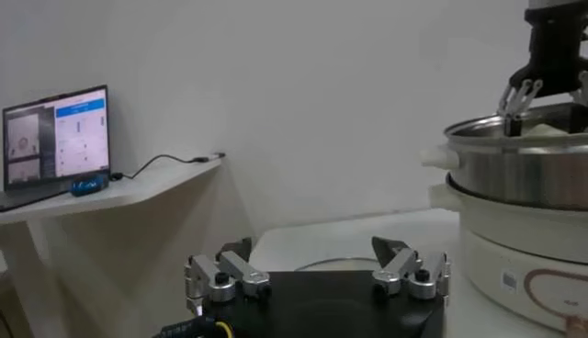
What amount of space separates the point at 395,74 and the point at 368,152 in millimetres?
189

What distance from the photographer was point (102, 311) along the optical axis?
0.98m

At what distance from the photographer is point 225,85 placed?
0.76 metres

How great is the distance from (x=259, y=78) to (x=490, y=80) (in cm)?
52.4

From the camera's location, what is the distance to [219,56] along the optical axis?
0.75m

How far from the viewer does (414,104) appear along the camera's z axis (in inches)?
27.33

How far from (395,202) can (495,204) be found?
423 millimetres

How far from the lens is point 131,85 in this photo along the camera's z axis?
806mm

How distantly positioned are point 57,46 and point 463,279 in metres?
1.10

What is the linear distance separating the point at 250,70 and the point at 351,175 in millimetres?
362

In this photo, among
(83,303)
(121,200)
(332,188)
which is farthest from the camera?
(83,303)

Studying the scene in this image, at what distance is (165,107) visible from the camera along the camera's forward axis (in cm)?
80.2

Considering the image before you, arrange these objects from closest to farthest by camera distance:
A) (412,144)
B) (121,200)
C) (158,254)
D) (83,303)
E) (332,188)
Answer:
(121,200) → (412,144) → (332,188) → (158,254) → (83,303)

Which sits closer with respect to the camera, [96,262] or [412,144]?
[412,144]

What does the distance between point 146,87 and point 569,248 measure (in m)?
0.89

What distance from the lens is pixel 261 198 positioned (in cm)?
80.9

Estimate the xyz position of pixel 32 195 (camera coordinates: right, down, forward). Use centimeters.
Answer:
(-58.8, 5.2, 66.4)

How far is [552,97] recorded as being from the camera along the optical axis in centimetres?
64.2

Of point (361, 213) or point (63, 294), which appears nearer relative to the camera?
point (361, 213)

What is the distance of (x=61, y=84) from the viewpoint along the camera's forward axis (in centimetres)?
84.4

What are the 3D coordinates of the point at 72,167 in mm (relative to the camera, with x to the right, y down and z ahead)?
(-602, -11, 799)

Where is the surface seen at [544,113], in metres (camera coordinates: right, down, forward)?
(0.392, -0.093, 0.473)

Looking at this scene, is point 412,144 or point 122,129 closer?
point 412,144
